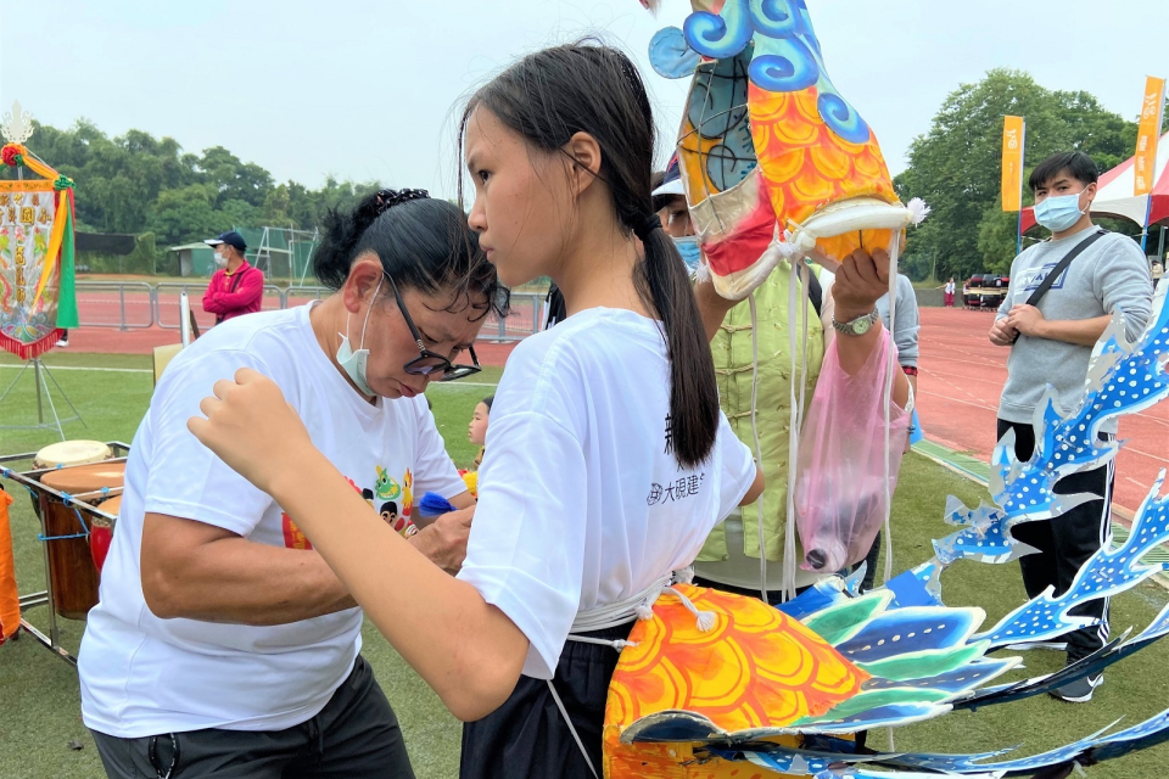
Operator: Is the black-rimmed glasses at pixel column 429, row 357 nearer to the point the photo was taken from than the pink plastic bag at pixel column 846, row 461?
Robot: Yep
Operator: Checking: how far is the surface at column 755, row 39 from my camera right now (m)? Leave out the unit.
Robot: 0.87
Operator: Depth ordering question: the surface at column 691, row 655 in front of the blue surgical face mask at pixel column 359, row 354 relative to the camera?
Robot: Yep
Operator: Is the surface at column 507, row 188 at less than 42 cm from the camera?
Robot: Nope
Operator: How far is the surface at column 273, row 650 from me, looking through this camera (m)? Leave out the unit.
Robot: 1.04
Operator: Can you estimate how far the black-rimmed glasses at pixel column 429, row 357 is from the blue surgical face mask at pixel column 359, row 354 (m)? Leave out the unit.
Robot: 0.07
